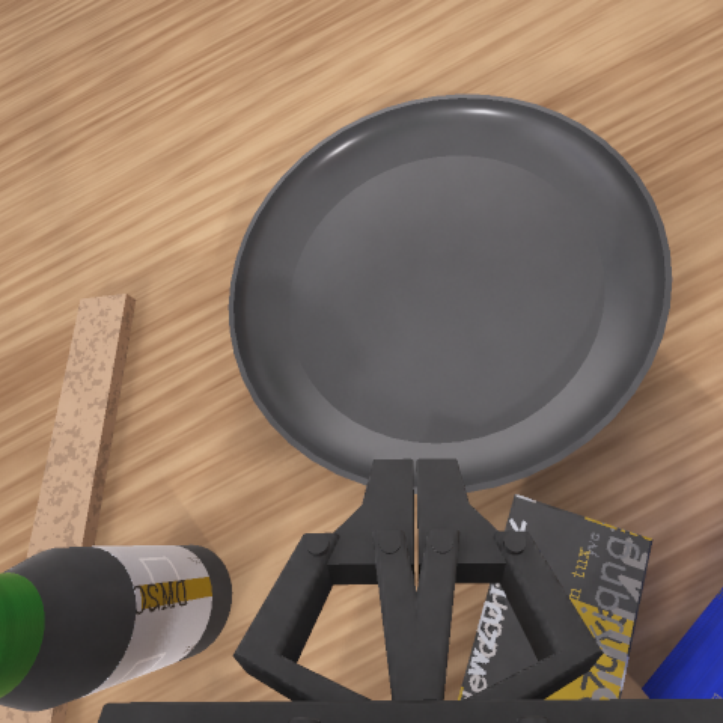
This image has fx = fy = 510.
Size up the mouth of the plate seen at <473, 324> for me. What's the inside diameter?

17.9 cm

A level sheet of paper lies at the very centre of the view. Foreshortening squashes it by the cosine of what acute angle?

25°

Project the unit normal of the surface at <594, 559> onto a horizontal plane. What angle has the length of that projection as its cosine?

90°

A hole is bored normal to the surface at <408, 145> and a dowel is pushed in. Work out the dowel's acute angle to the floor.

63°

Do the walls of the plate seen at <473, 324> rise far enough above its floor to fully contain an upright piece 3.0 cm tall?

No

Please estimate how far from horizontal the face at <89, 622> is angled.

67°

